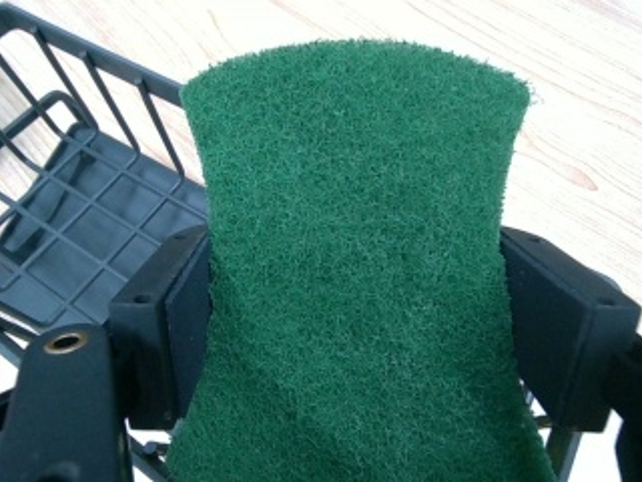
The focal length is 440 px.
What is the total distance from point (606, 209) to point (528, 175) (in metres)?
0.04

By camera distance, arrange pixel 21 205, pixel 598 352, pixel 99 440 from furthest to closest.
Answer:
pixel 21 205
pixel 598 352
pixel 99 440

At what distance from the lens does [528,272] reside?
0.08 m

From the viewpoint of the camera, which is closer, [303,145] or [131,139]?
[303,145]

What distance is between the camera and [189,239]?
0.09 metres

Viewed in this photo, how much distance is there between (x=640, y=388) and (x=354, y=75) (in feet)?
0.22

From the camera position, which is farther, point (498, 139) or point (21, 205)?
point (21, 205)

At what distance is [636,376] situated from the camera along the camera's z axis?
2.53 inches

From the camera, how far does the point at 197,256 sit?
0.08m

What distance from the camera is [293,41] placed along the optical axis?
1.003 feet

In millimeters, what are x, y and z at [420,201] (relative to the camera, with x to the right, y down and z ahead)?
(18, -7, 81)

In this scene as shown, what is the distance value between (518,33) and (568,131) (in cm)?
9.3

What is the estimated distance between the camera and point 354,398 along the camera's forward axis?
0.263ft

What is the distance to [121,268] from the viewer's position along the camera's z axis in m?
0.18

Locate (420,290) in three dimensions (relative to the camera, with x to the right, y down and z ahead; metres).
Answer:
(0.019, 0.009, 0.082)

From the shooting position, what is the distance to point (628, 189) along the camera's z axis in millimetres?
240

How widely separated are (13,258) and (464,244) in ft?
0.65

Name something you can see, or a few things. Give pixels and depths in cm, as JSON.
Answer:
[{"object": "basket", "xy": [21, 201], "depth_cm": 19.2}]
